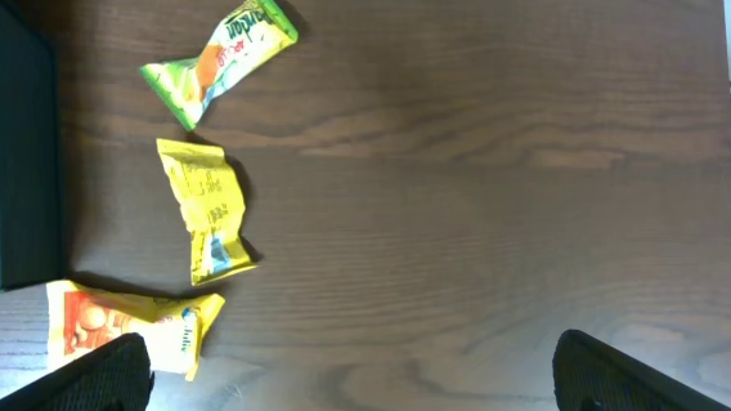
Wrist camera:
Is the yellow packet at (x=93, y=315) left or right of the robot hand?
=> Left
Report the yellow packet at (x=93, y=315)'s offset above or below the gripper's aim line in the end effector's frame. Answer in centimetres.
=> Down by 11.4 centimetres
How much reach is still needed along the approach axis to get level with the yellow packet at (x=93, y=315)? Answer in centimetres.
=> 15.8 centimetres
